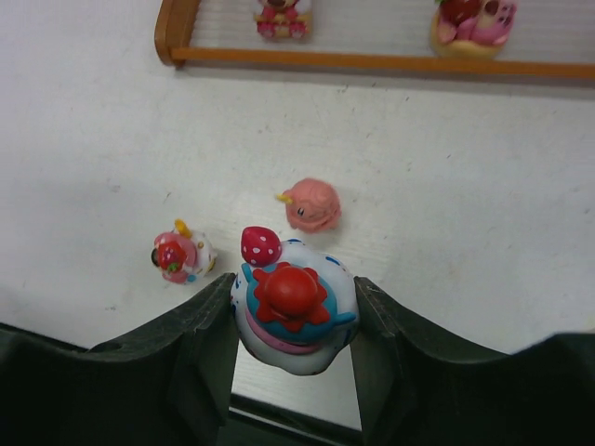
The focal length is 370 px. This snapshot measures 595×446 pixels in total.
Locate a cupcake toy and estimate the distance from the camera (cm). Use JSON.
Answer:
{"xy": [296, 293], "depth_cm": 9.5}

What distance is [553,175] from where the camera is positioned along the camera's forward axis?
0.277 meters

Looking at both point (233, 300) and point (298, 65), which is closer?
point (233, 300)

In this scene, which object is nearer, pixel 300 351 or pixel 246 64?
pixel 300 351

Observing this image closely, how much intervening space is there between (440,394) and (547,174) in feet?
0.955

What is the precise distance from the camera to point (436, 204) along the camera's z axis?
0.285 m

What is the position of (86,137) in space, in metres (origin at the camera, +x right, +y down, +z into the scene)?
(-0.200, -0.080, 0.348)

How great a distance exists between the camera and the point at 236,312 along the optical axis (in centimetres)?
11.8

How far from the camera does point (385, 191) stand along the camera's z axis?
29.3 cm

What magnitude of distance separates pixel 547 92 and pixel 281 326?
0.310 m

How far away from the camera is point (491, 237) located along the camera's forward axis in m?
0.274

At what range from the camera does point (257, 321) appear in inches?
4.16

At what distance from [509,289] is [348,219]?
0.420ft

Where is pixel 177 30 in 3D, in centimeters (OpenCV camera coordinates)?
(-10.8, -17.4, 32.9)

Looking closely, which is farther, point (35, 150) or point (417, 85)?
point (35, 150)

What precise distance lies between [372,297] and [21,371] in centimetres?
9.1

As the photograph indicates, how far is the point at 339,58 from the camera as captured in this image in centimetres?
29.8

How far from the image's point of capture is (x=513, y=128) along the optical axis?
0.289 m
